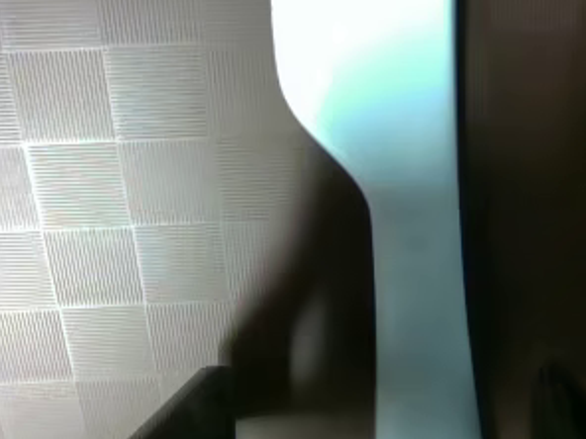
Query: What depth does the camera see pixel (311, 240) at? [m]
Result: About 0.094 m.
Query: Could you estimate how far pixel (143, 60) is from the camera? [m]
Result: About 0.087 m.
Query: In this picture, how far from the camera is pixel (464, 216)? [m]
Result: About 0.091 m.
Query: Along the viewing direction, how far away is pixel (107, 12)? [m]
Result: About 0.085 m.
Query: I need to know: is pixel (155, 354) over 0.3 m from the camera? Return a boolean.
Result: False
